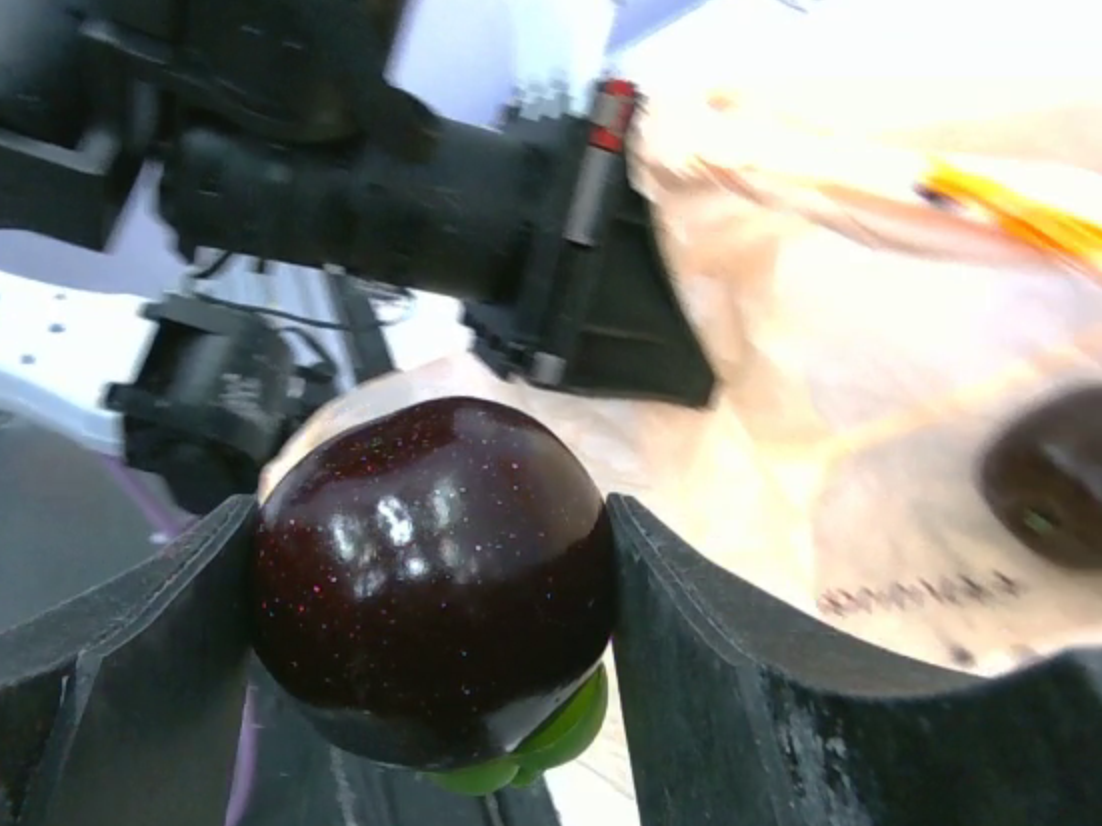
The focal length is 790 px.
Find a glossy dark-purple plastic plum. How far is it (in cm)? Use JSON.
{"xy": [427, 579], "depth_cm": 11.1}
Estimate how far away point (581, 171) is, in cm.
23.8
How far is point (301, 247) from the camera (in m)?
0.239
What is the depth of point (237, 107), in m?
0.198
